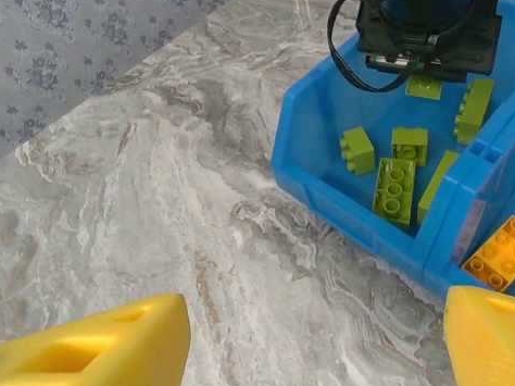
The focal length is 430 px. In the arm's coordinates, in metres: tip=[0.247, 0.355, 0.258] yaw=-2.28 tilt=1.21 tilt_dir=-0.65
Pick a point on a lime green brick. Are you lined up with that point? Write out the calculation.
Lime green brick: pixel (356, 146)
Where the gripper would land if it went straight down: below the image
Offset right in the image ≈ 0.010 m
Offset up in the image ≈ 0.231 m
Image right, in the arm's axes = (cos(yaw), sin(yaw)) = (cos(-2.28), sin(-2.28)) = (-0.651, -0.759)
Image up, in the arm's axes = (-sin(yaw), cos(yaw)) = (0.759, -0.651)
Move = offset right × image right + offset up × image up = 0.010 × (-0.651, -0.759) + 0.231 × (0.759, -0.651) = (0.169, -0.158) m
New position = tip + move = (0.247, 0.355) + (0.169, -0.158) = (0.416, 0.197) m
Distance to move = √(0.169² + (-0.158)²) = 0.231 m
Lined up (within 0.02 m)? 0.231 ≥ 0.02, so no
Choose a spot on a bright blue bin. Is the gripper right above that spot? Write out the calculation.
Bright blue bin: pixel (315, 116)
Where the gripper would land if it went straight down: below the image
Offset right in the image ≈ -0.021 m
Offset up in the image ≈ 0.232 m
Image right, in the arm's axes = (cos(yaw), sin(yaw)) = (cos(-2.28), sin(-2.28)) = (-0.651, -0.759)
Image up, in the arm's axes = (-sin(yaw), cos(yaw)) = (0.759, -0.651)
Move = offset right × image right + offset up × image up = -0.021 × (-0.651, -0.759) + 0.232 × (0.759, -0.651) = (0.190, -0.135) m
New position = tip + move = (0.247, 0.355) + (0.190, -0.135) = (0.437, 0.220) m
Distance to move = √(0.190² + (-0.135)²) = 0.233 m
Lined up (within 0.02 m)? 0.233 ≥ 0.02, so no
